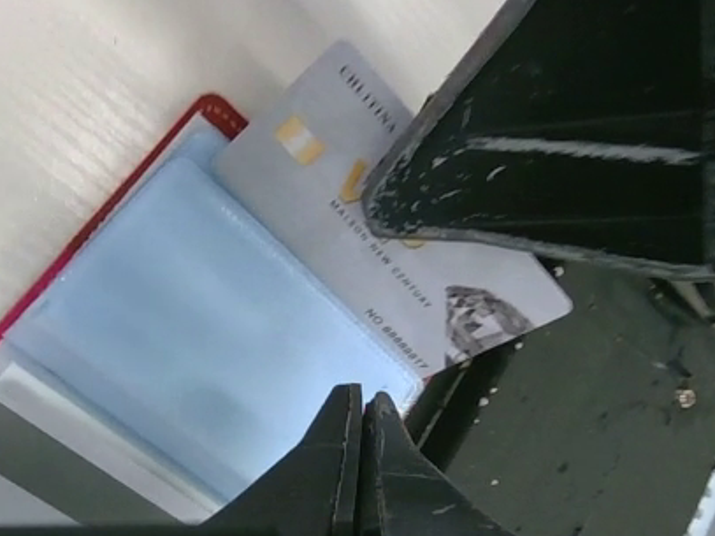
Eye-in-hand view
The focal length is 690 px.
distance between the surface at x=276, y=139 and the surface at x=476, y=148 (millimetres): 52
sensor-to-surface at x=85, y=473 distance (millimetres): 160
the surface at x=276, y=139 camera distance (millimetres): 169
deeper of the surface at x=547, y=382 and the surface at x=476, y=148: surface at x=547, y=382
